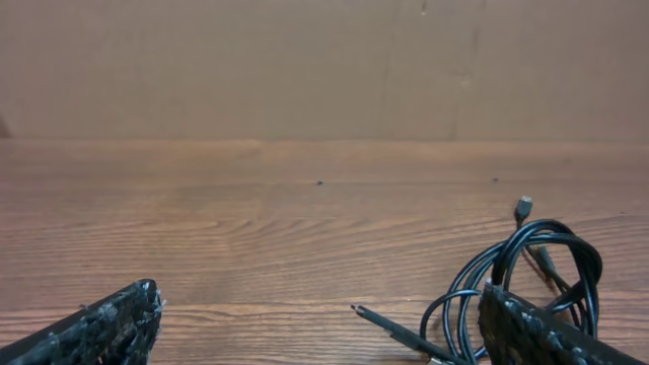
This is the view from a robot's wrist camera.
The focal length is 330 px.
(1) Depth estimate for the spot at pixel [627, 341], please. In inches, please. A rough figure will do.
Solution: 11
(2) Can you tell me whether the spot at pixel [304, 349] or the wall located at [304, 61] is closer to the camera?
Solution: spot at pixel [304, 349]
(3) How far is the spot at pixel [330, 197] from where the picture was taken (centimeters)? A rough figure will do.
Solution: 45
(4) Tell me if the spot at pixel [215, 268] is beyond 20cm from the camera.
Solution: yes
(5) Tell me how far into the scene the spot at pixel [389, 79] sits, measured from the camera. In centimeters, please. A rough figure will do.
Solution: 58
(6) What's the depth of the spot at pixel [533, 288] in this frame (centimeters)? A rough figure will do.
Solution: 32
